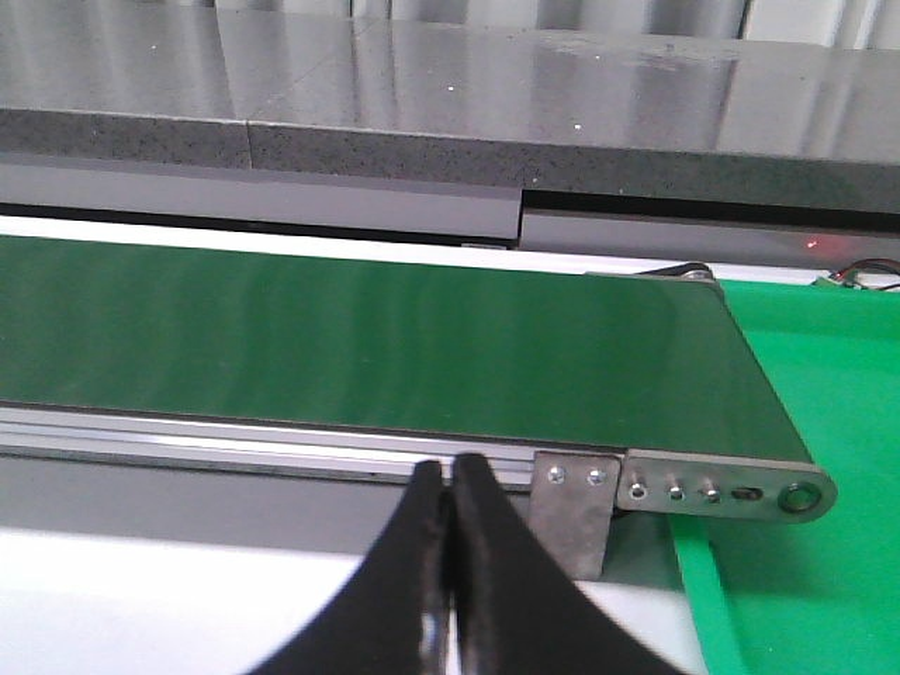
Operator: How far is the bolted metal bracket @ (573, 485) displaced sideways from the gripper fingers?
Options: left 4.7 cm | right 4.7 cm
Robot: right 4.7 cm
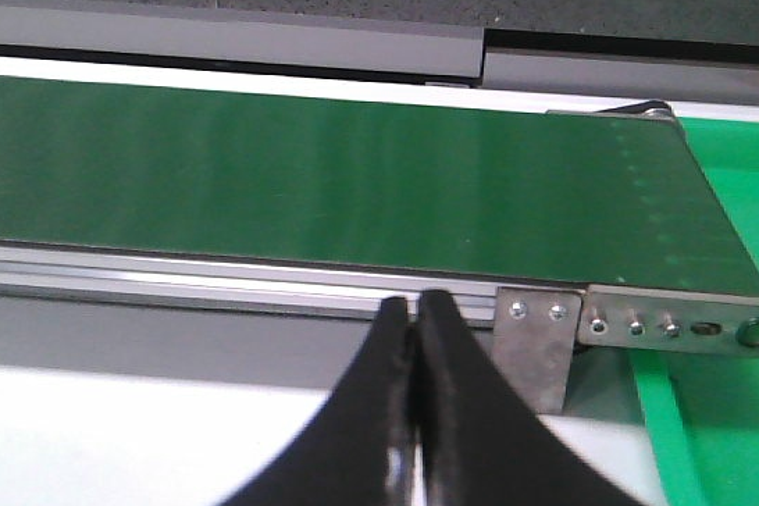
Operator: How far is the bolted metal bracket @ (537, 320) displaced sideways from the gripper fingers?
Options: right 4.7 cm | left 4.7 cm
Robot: right 4.7 cm
